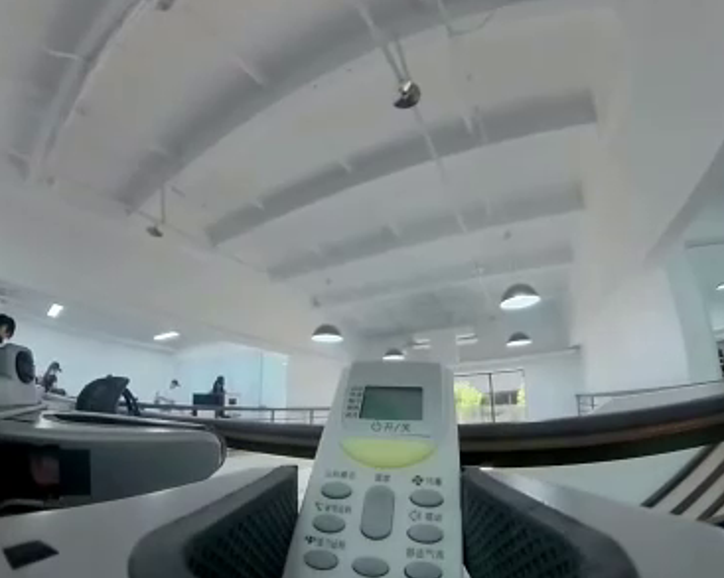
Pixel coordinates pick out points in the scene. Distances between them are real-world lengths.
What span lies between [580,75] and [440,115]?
4.490 feet

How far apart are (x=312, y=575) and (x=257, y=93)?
3.13m

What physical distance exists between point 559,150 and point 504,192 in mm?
873

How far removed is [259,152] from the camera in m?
3.17

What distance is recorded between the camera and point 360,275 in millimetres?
5477

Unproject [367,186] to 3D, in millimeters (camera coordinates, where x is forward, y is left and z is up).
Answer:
(3633, -66, 1262)

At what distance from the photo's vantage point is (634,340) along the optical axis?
263.1 cm

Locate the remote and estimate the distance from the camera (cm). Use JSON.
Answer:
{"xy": [377, 541], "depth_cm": 7.2}

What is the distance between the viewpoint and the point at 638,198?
199.3 centimetres

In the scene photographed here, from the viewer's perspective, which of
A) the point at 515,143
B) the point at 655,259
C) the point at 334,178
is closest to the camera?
the point at 655,259

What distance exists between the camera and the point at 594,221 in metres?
3.18

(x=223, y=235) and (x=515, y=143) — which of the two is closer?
(x=515, y=143)

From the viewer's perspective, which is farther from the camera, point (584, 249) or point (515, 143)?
point (584, 249)

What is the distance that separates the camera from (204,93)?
2.36 m

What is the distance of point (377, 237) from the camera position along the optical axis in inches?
185.55

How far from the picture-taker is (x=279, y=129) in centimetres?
288.2

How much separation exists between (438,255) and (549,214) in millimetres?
1810

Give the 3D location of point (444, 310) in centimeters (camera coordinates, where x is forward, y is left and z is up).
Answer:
(578.8, -164.1, -41.6)
